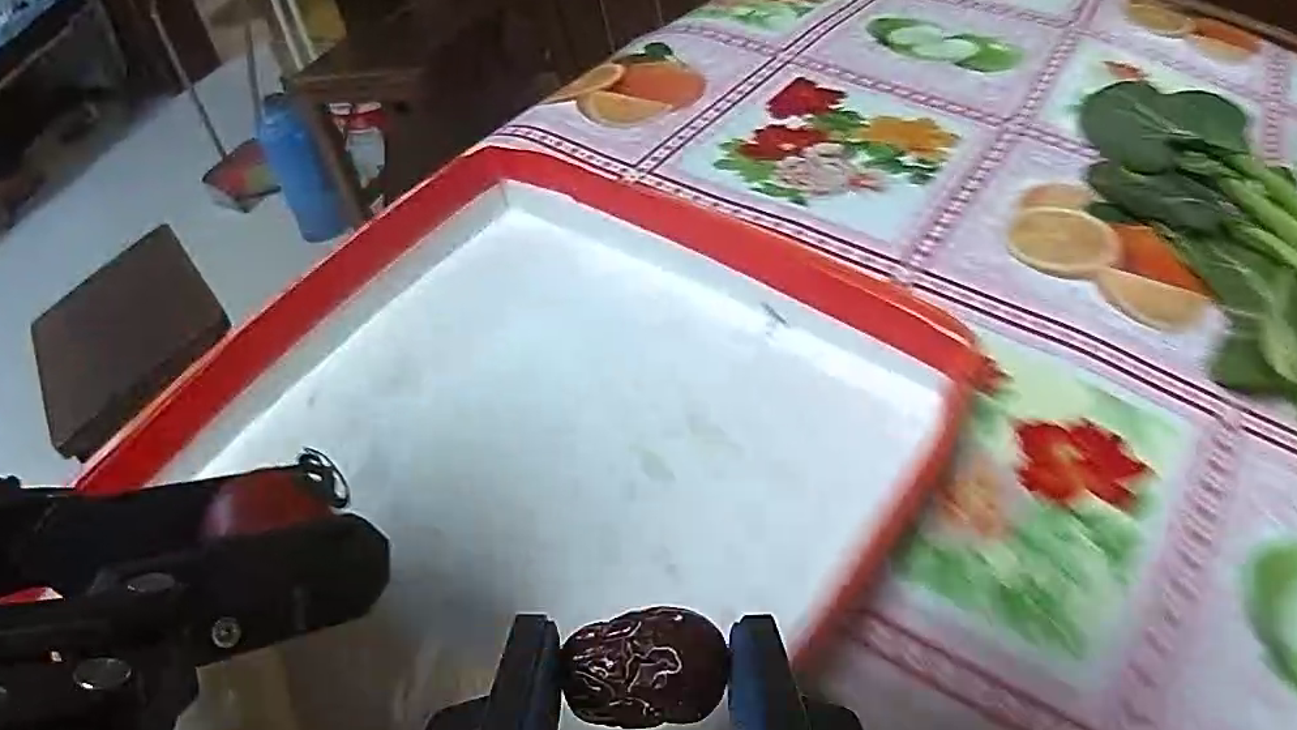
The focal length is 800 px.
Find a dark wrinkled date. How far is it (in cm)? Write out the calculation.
Pixel: (645, 670)
Endpoints: (638, 610), (652, 729)
Size in pixels = √((652 - 638)² + (729 - 610)²) = 120 px
Actual size ≈ 1.8 cm
Depth = focal length · actual size / size in pixels = 800 · 1.8 / 120 = 12.0 cm
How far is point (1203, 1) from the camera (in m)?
0.749
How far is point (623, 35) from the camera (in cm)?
133.1
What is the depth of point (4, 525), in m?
0.118
